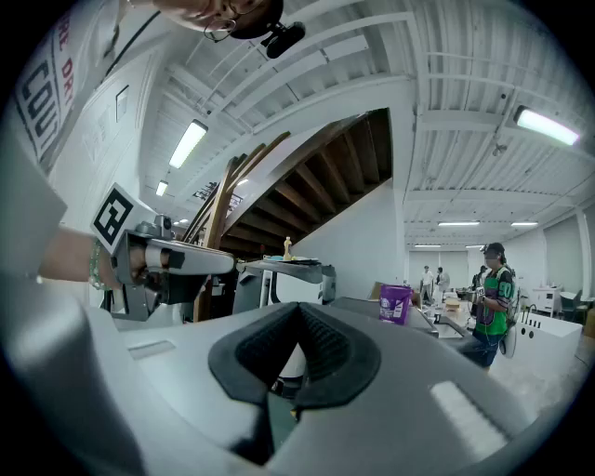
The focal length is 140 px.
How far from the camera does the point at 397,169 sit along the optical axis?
1.532 meters

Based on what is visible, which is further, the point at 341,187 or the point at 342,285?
the point at 342,285

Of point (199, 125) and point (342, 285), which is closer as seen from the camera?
point (199, 125)

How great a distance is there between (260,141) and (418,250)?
240.15 inches

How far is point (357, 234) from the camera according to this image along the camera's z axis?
1996 mm

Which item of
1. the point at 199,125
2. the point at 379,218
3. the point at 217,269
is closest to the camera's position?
the point at 217,269

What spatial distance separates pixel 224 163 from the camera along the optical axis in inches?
73.79

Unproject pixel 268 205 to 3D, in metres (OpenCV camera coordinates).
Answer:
(-0.364, -0.319, 1.548)

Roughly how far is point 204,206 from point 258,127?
144.4cm

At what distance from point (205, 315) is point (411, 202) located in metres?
3.810

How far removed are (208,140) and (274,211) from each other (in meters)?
1.535

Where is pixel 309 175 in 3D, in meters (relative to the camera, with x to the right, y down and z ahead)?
(0.092, -0.626, 1.428)

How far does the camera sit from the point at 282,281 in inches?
37.14

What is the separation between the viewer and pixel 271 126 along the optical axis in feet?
3.995

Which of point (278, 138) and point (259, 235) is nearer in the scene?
point (278, 138)

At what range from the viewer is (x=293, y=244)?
7.986 ft

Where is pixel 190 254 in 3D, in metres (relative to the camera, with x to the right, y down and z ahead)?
(-0.109, 0.020, 0.118)

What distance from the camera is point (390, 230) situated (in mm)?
1803

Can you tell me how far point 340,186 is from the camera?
170.5cm

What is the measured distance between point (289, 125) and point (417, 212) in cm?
360.1

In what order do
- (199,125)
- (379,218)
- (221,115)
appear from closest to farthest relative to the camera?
(199,125)
(221,115)
(379,218)

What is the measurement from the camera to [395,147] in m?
1.210

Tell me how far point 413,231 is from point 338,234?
336.5cm
